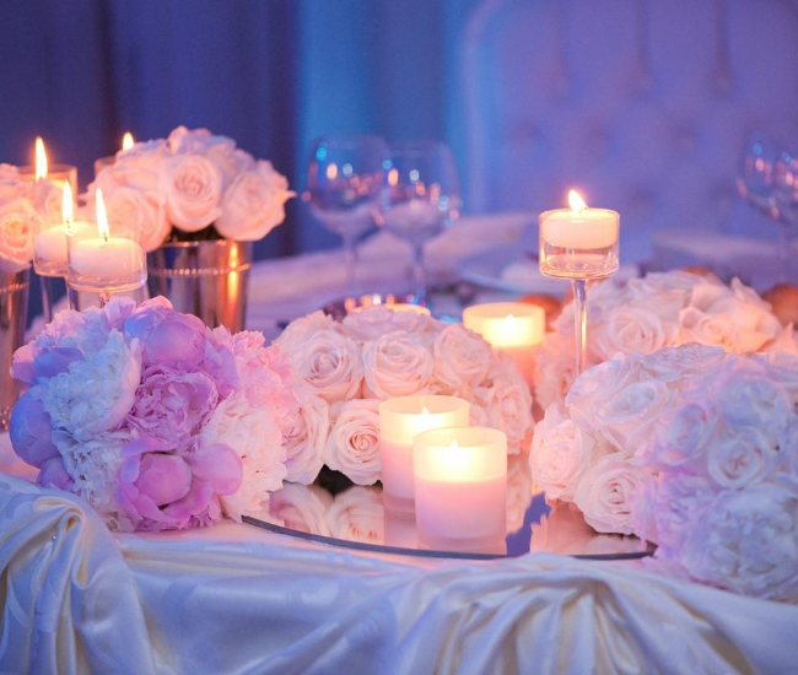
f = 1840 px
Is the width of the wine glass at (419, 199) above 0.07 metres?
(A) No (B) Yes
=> B
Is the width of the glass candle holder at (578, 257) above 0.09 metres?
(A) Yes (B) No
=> B
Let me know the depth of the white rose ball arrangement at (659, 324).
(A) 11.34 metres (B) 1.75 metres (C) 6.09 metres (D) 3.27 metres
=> B
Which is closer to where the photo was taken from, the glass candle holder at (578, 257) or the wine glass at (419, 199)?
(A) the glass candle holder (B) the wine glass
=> A
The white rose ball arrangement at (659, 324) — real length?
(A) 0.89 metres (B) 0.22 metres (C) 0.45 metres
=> B
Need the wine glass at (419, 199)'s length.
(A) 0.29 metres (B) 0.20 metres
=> B
